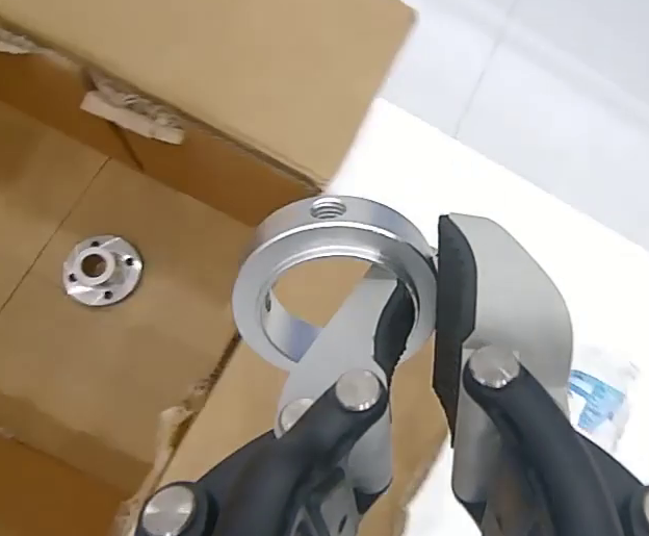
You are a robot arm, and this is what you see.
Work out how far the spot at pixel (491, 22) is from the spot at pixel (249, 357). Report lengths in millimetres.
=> approximately 1262 millimetres
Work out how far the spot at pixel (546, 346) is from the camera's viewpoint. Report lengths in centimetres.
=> approximately 9.0 centimetres
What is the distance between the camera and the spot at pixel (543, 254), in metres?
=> approximately 0.473 metres
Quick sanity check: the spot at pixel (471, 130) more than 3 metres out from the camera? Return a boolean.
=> false
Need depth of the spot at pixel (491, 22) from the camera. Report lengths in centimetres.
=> approximately 123.1 centimetres
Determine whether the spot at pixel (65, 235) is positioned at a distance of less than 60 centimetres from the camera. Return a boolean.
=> true
